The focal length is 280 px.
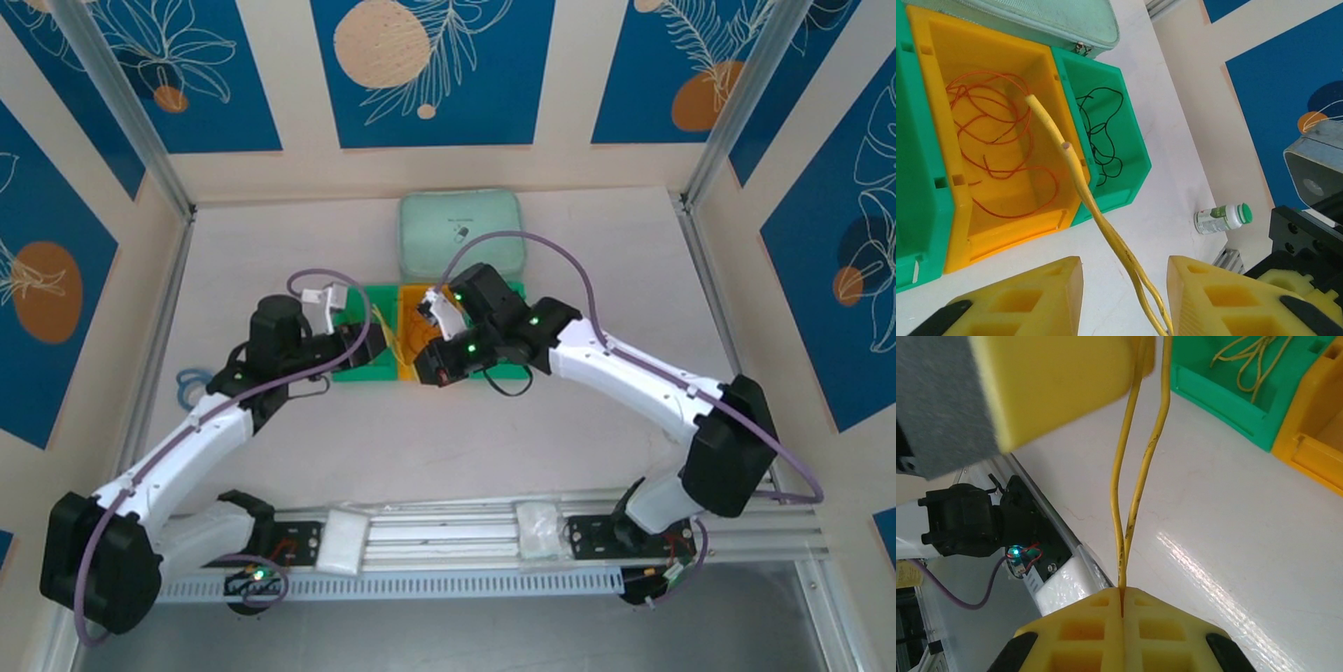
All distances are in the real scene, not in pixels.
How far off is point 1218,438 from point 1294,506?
0.299 feet

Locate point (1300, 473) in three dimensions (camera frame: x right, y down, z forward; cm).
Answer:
(14.8, -2.5, 22.1)

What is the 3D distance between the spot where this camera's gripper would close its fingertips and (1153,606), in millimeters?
20

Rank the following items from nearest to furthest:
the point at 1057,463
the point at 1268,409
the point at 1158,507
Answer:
the point at 1268,409 → the point at 1158,507 → the point at 1057,463

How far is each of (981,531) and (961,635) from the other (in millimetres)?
401

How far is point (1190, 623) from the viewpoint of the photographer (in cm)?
6.8

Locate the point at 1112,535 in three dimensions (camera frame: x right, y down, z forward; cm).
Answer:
(-0.7, 3.8, 34.1)

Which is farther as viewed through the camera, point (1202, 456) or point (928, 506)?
point (928, 506)

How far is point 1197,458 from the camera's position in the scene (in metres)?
0.277

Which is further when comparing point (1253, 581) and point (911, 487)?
point (911, 487)

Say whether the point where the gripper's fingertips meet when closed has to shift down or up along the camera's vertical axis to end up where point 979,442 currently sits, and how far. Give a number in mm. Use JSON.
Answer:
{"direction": "up", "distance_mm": 49}

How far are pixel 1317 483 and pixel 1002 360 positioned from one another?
0.238 meters

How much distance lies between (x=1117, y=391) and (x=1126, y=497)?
25.9 cm

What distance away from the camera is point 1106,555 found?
1.134 ft

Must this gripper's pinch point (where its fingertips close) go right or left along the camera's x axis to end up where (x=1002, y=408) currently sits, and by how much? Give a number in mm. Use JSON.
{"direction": "left", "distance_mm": 28}

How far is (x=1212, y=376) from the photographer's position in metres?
0.269

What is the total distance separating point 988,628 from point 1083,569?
309 millimetres

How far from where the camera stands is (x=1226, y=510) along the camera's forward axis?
25.6 centimetres

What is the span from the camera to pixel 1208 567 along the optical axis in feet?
0.865

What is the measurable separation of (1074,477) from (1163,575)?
188 mm

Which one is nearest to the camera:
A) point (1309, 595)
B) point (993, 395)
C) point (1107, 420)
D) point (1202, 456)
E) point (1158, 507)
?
point (993, 395)

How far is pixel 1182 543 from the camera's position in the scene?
282mm

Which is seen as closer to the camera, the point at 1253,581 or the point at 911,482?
the point at 1253,581

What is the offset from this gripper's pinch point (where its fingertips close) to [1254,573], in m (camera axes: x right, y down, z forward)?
(0.118, 0.027, 0.143)

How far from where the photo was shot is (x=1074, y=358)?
0.212 ft

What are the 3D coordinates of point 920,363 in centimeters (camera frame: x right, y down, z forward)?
(-4.5, -3.2, 6.2)

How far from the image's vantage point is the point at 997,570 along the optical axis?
1.649 ft
